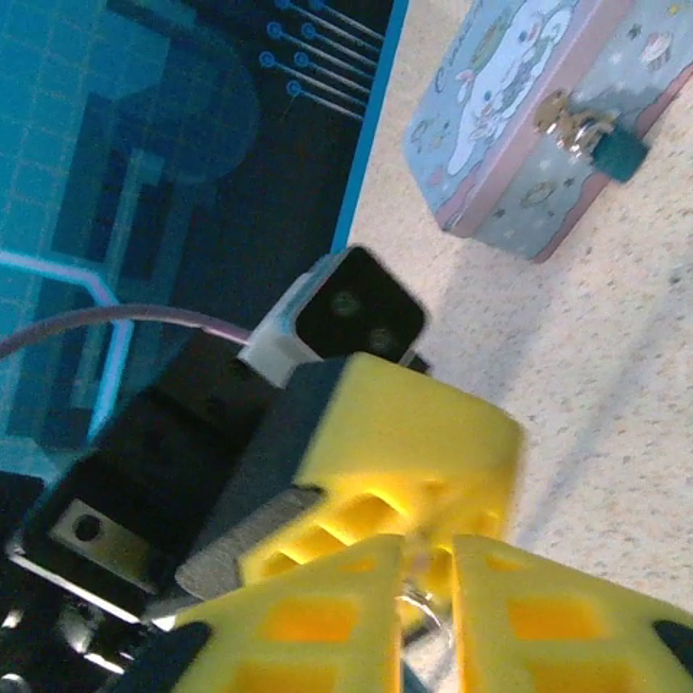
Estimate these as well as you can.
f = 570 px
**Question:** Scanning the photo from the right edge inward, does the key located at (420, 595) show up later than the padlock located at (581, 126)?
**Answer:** yes

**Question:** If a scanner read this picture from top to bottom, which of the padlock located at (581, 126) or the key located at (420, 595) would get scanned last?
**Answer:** the key

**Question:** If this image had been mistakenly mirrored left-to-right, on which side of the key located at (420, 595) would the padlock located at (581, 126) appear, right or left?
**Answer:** left

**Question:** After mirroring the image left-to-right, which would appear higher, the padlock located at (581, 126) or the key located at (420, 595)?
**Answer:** the padlock

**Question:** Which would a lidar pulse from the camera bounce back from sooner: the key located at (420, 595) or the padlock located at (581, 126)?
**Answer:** the key

